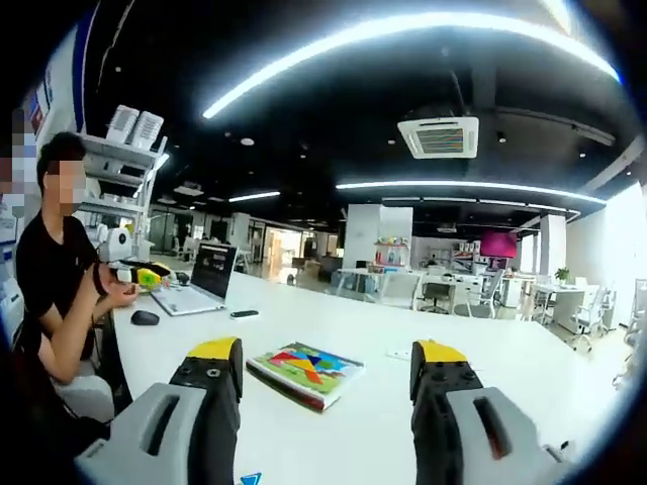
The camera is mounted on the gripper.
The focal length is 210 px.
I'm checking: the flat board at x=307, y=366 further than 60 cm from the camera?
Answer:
nope
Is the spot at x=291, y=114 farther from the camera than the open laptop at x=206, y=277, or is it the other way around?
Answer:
The more distant is the spot at x=291, y=114.
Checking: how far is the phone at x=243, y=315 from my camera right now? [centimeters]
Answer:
Close to 71.2 cm.
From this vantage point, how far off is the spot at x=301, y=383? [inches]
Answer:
It's 13.4 in away.
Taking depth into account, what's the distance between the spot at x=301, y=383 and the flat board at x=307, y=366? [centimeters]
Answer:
That's roughly 7.2 cm.
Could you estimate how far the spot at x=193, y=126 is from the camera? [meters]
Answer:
Depth: 2.535 m.
